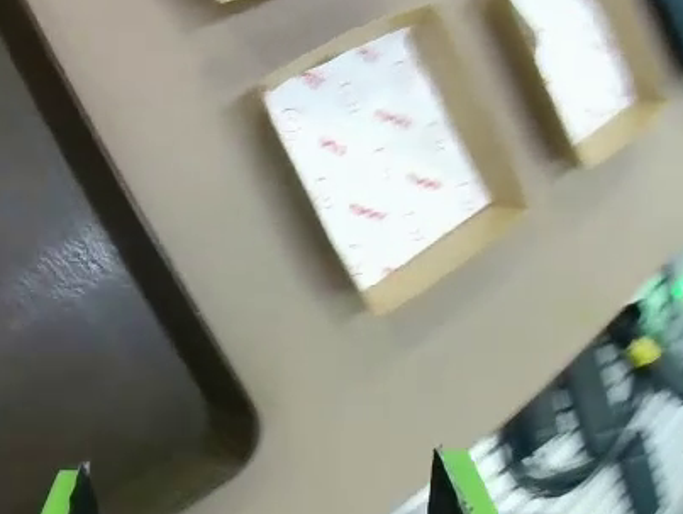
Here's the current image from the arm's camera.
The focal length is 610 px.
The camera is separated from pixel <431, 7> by 355 millimeters.
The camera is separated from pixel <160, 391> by 312 millimeters.
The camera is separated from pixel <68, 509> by 106 millimeters.
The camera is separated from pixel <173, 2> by 319 millimeters.
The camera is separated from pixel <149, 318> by 310 millimeters.
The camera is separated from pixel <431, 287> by 387 millimeters.
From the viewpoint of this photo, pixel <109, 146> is 305 millimeters away.
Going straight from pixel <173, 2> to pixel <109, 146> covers 92 millimeters.
